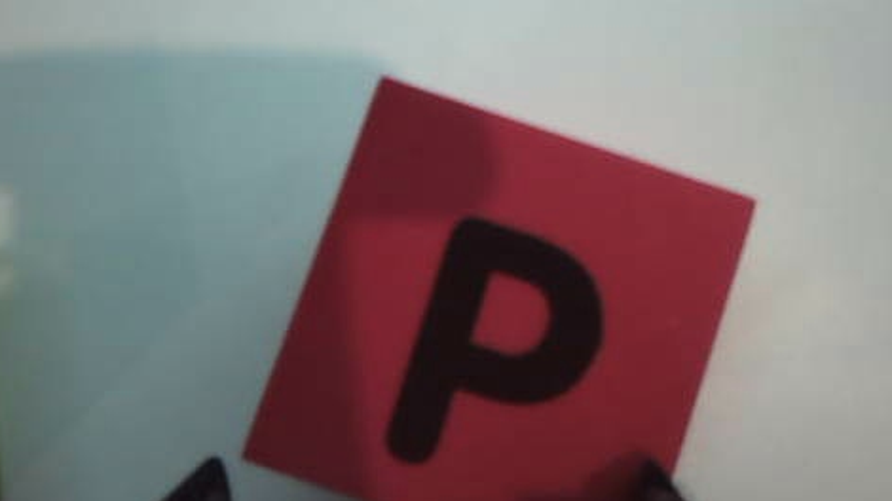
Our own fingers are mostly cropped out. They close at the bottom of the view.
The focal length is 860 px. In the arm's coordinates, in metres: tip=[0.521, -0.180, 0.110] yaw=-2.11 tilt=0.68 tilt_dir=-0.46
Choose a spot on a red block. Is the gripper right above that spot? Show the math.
Red block: pixel (530, 475)
Spot straight below the gripper: (432, 493)
Offset right in the image: about 0.011 m
Offset up in the image: about 0.002 m
Image right, in the arm's axes = (cos(yaw), sin(yaw)) = (cos(-2.11), sin(-2.11)) = (-0.513, -0.858)
Image up, in the arm's axes = (-sin(yaw), cos(yaw)) = (0.858, -0.513)
Move = offset right * image right + offset up * image up = 0.011 * (-0.513, -0.858) + 0.002 * (0.858, -0.513) = (-0.004, -0.010) m
Goal = tip + move = (0.521, -0.180) + (-0.004, -0.010) = (0.517, -0.190) m
Length of the move = sqrt((-0.004)^2 + (-0.010)^2) = 0.011 m
Lined up (within 0.02 m)? 0.011 < 0.02, so yes
